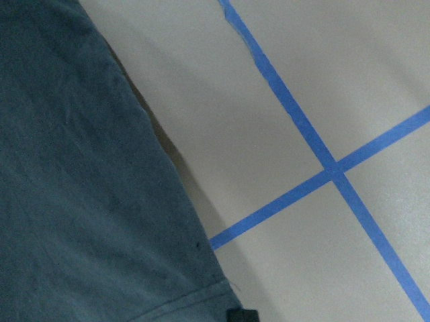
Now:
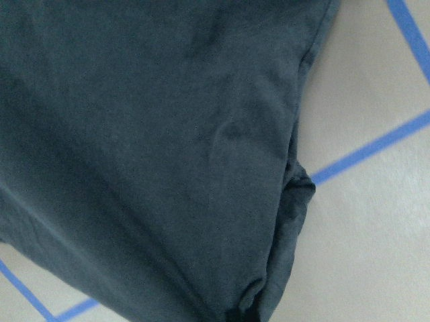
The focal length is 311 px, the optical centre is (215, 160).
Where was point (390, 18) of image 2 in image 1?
[273, 94]
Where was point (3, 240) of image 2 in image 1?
out of view
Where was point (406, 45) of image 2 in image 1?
[289, 117]
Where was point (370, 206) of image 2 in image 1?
[274, 261]
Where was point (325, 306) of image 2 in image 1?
out of view
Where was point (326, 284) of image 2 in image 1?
out of view
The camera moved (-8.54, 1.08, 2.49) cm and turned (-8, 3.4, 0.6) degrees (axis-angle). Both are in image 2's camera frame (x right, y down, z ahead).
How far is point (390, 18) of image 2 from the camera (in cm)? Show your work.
Match in image 1: (273, 94)
Lens distortion: small
Without the rotation = (273, 94) rotated by (8, -3.4, -0.6) degrees = (255, 47)
Parallax in x = 255 - 390 = -135 px
Pixels from centre = 255 - 215 = 40 px
Depth = (focal length * move right - pixels from centre * move ahead) / parallax = (311 * (-8.54) - 40 * 2.49) / (-135) = (-2655.94 - 99.6) / (-135) = -2755.54 / (-135) = 20.4 cm
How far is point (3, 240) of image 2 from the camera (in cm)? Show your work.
Match in image 1: out of view, so can't triangulate
Depth: about 28.1 cm
